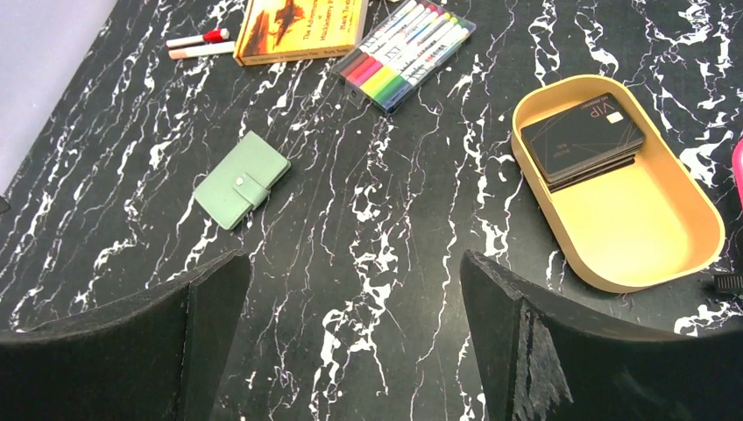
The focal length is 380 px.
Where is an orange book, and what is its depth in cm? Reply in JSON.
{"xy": [299, 26], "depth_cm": 50.1}
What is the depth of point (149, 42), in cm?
60.9
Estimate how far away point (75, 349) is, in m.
0.062
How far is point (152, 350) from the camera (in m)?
0.083
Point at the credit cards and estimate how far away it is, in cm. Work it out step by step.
Pixel: (581, 139)
Edge pixels: (535, 163), (634, 120)
Span in pixels = sqrt((634 - 535)^2 + (163 - 120)^2) = 108 px
True span ≈ 9.0 cm
Distance from the camera = focal length * true span / span in pixels = 380 * 9.0 / 108 = 31.7 cm
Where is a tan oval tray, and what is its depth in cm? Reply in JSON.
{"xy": [648, 219], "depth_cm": 31.8}
